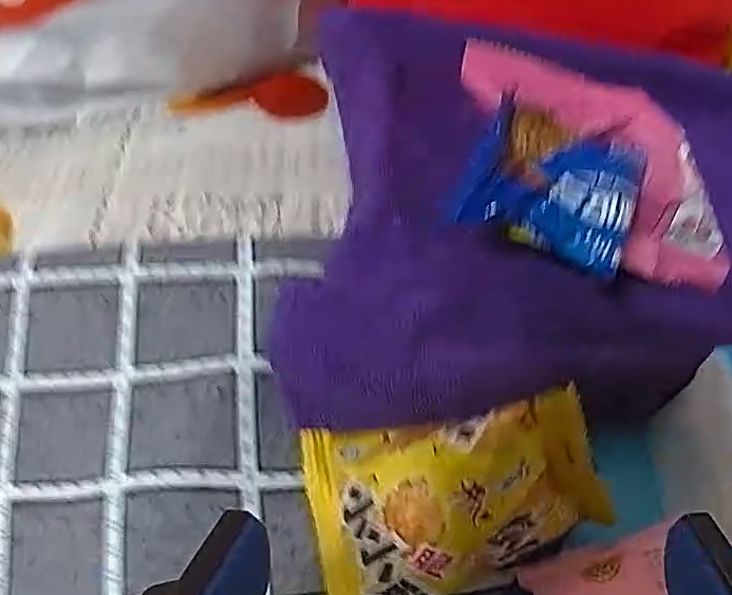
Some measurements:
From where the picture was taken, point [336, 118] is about 12.5 inches away.
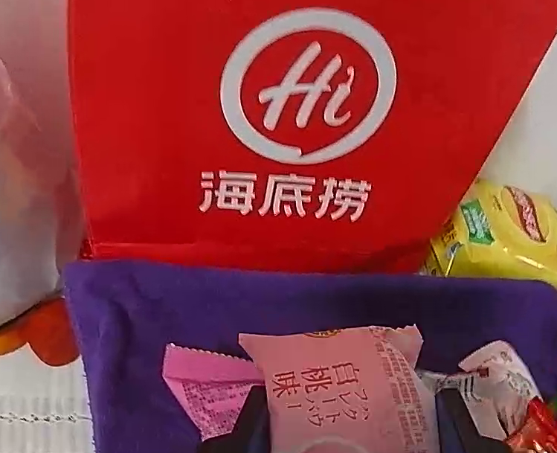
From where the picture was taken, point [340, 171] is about 9.7 inches away.
